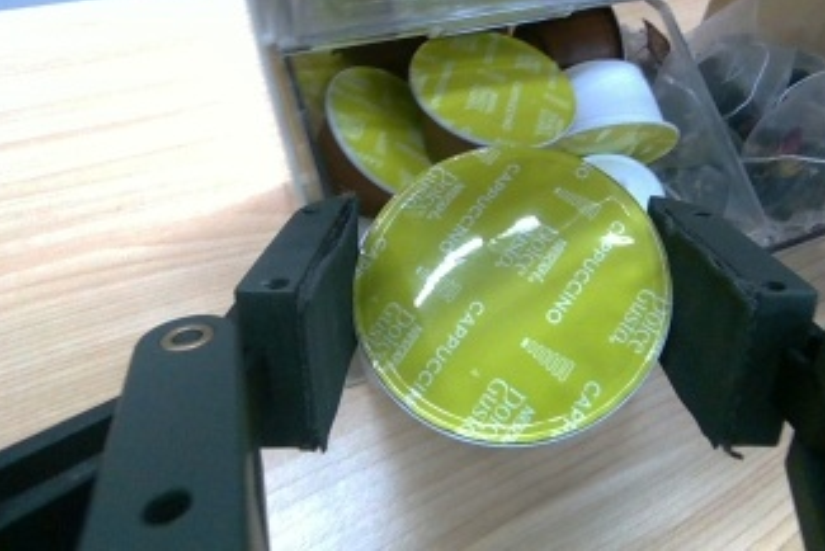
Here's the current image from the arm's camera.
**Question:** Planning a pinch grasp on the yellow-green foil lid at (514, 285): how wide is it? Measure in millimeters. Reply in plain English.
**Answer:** About 48 mm across.

